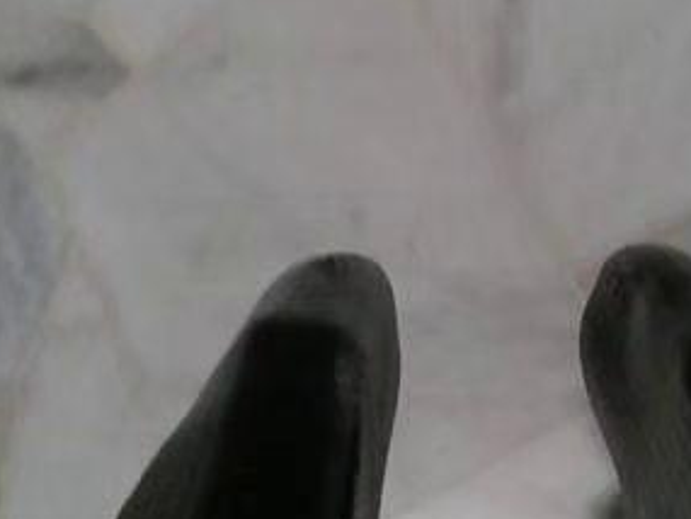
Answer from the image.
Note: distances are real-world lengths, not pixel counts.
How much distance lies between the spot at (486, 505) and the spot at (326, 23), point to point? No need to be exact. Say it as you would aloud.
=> Thirty-seven centimetres.
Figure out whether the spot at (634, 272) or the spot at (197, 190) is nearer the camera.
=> The spot at (634, 272).
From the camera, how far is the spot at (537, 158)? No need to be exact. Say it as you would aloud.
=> Sixty-nine centimetres.
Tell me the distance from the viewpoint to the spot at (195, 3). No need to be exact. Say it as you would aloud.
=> Seventy-seven centimetres.
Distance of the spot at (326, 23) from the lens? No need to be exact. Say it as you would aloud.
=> Seventy-three centimetres.
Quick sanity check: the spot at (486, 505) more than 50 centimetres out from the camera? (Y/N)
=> Y.
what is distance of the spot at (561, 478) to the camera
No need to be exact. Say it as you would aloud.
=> Sixty-nine centimetres.
